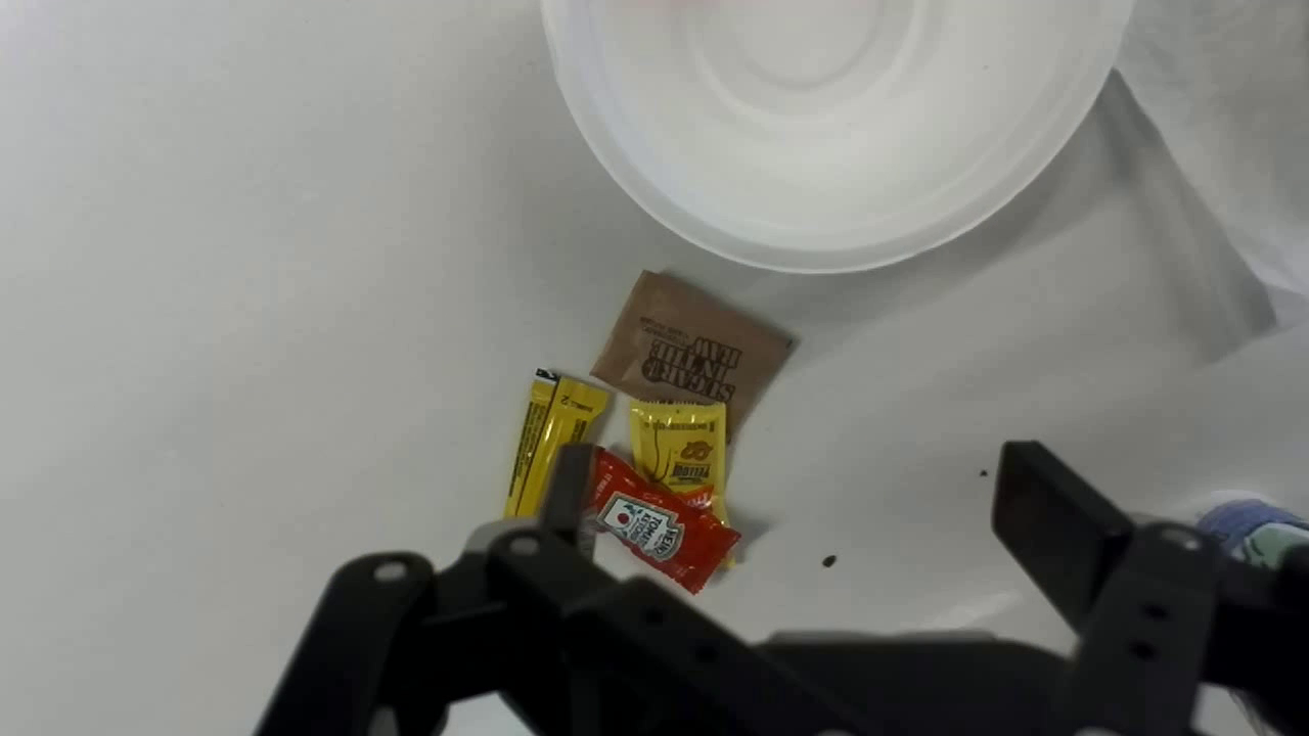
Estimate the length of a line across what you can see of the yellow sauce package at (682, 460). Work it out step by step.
Real size: about 3.7 cm
Endpoints: (633, 462), (725, 460)
Size in the image = sqrt((725 - 633)^2 + (462 - 460)^2) = 92 px
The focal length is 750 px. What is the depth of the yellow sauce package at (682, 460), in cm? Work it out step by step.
Distance from the camera = focal length * real size / size in the image = 750 * 3.7 / 92 = 30.2 cm
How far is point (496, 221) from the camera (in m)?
0.276
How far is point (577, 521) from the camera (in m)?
0.127
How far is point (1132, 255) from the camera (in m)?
0.275
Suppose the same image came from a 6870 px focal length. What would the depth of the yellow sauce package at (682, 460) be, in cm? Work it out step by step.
Distance from the camera = focal length * real size / size in the image = 6870 * 3.7 / 92 = 276.3 cm
